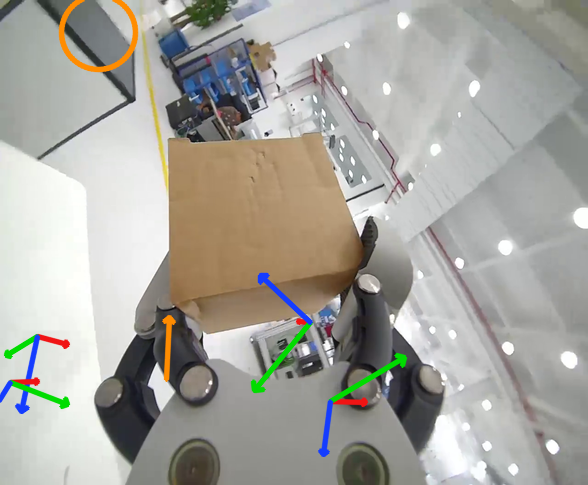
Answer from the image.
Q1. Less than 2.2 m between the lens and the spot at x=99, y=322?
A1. yes

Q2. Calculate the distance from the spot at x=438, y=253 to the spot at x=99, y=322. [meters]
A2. ~7.26 m

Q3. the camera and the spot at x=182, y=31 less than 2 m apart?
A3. no

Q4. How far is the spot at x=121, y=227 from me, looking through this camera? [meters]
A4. ~1.71 m

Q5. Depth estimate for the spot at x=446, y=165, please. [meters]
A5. ~4.26 m

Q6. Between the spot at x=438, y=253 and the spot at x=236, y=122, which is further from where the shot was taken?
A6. the spot at x=438, y=253

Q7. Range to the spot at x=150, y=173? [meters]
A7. ~2.37 m

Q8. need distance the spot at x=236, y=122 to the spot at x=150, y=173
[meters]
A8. ~2.18 m

